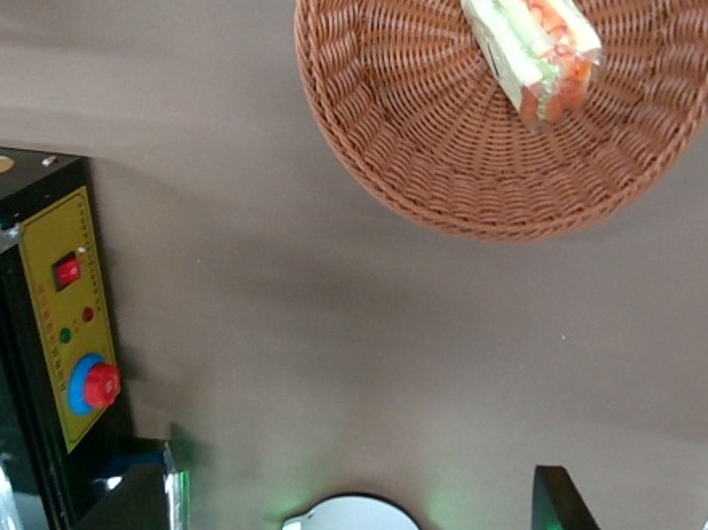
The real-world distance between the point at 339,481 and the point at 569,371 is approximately 11.3 inches.
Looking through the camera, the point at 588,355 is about 22.4 inches away.
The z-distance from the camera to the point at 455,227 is 18.7 inches.
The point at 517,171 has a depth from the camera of 19.3 inches.
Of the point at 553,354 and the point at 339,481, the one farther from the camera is the point at 339,481.
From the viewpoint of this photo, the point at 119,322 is 25.7 inches away.
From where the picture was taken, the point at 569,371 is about 22.8 inches away.
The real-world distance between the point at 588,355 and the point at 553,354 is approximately 1.3 inches.
